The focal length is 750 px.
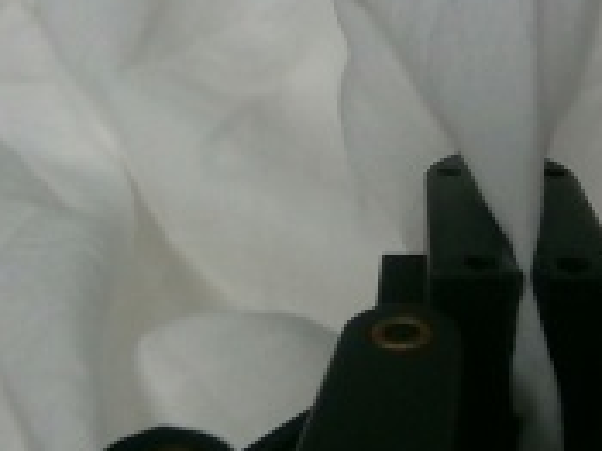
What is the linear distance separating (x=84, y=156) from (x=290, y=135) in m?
0.06

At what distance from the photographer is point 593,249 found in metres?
0.08

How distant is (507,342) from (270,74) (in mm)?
160

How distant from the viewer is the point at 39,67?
24.7 centimetres

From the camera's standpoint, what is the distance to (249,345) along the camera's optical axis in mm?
185

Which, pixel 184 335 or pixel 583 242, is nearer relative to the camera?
pixel 583 242

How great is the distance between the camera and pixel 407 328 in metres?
0.07

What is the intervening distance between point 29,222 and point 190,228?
0.05m

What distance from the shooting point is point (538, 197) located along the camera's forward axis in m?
0.09

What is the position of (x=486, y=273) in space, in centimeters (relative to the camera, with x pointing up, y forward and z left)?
(-0.5, 7.7, -2.0)

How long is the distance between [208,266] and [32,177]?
0.06m

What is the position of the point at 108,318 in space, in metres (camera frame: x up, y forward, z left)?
(-0.023, 0.202, 0.048)

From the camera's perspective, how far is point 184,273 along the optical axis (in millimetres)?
205

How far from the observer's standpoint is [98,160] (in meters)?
0.23

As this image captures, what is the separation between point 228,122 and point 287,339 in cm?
7.0

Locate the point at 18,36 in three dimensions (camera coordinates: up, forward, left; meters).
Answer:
(0.061, 0.254, 0.089)

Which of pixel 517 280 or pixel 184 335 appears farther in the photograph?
pixel 184 335

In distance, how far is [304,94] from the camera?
217mm

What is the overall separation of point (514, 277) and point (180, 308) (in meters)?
0.14

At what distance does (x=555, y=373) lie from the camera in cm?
7.8

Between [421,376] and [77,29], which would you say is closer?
[421,376]
